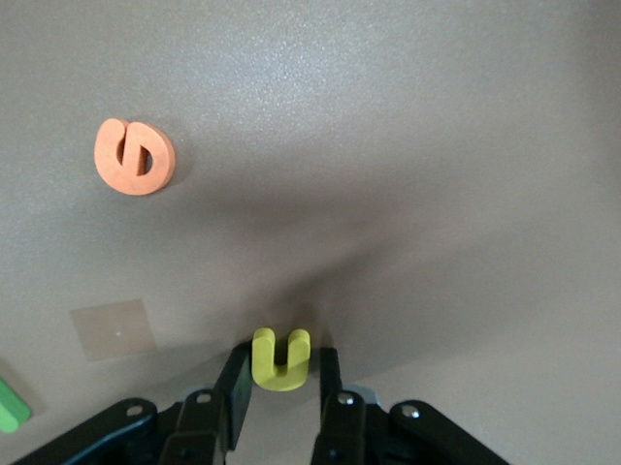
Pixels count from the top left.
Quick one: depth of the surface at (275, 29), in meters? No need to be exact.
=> ~0.13 meters
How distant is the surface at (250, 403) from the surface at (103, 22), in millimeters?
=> ~156 millimeters
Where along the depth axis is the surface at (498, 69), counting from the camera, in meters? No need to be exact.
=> ~0.13 meters
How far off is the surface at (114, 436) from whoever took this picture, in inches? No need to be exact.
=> ~4 inches
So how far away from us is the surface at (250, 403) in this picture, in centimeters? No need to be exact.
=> ~16 centimeters
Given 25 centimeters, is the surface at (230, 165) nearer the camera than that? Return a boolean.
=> True
